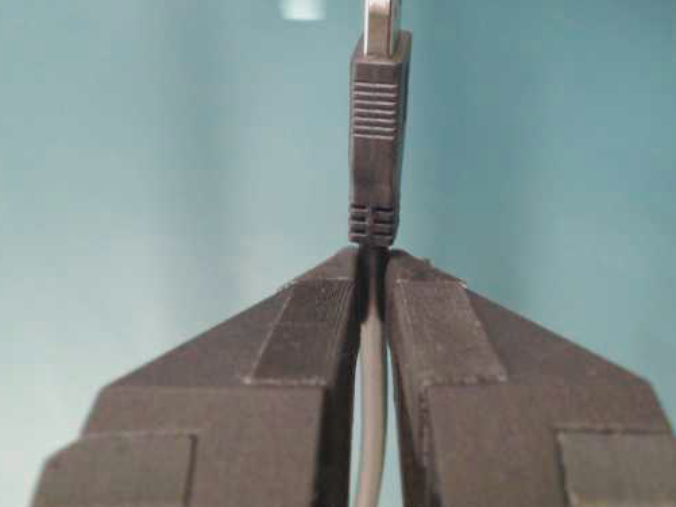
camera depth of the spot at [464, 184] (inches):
9.3
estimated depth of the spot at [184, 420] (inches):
3.3
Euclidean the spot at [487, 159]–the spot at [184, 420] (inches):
6.5
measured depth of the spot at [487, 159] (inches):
9.2
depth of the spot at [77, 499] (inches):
3.1
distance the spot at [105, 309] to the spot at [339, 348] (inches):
6.4
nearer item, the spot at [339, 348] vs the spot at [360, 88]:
spot at [339, 348]
